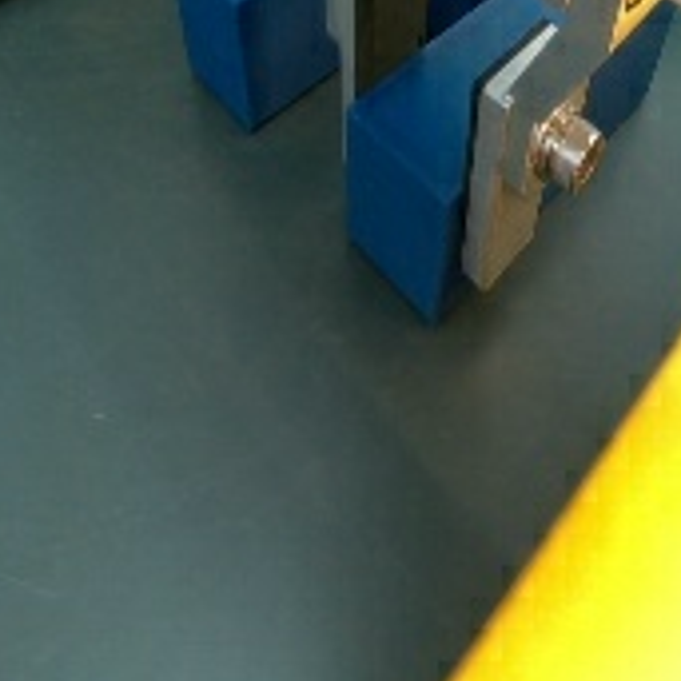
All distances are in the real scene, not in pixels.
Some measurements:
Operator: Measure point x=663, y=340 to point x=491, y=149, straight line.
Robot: 6.1 cm.
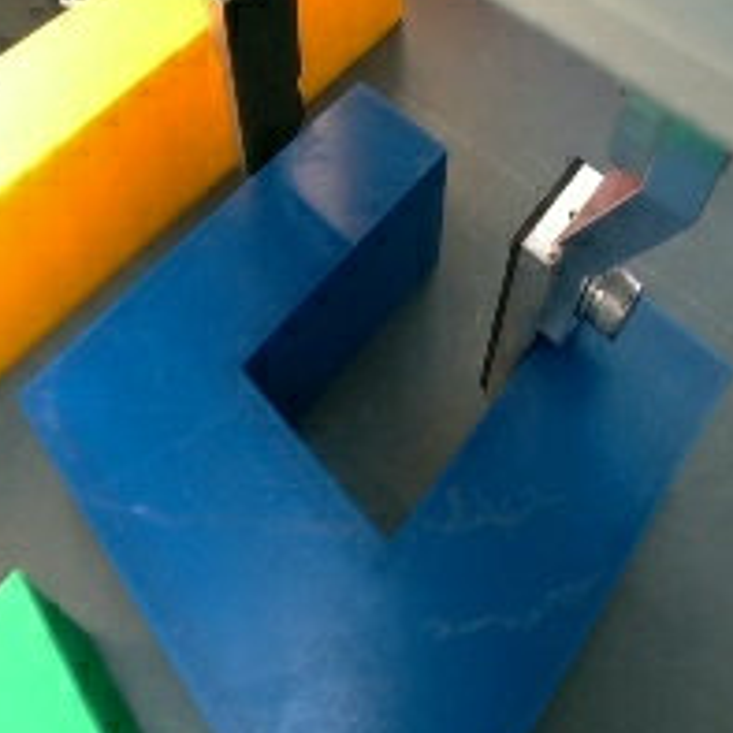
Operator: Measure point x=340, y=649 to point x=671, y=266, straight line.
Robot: 12.5 cm.
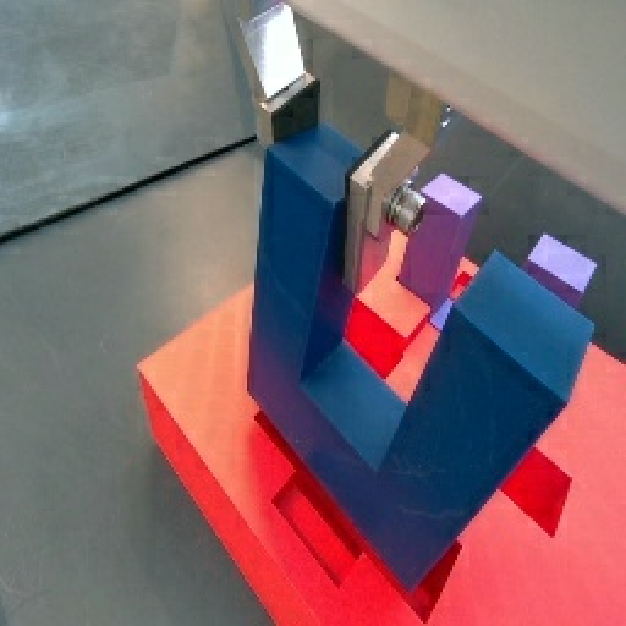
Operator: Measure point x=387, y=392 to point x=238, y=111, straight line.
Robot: 41.7 cm.
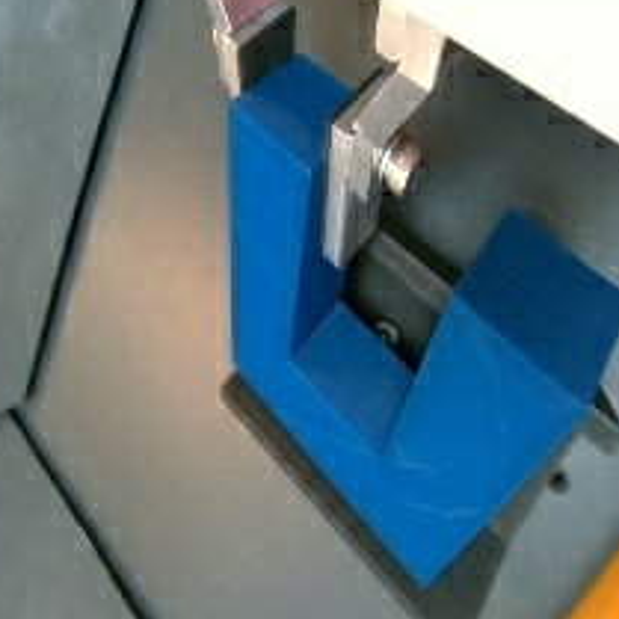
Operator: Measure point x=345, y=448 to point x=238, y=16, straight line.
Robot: 10.8 cm.
